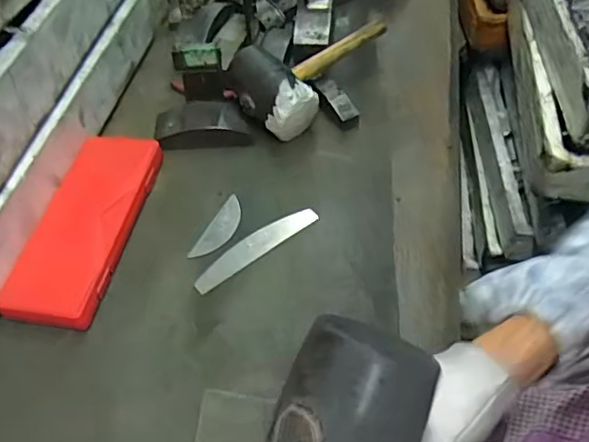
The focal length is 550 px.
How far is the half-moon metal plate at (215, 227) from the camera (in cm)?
61.4
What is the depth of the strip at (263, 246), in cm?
59.5
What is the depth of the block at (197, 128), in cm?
70.7
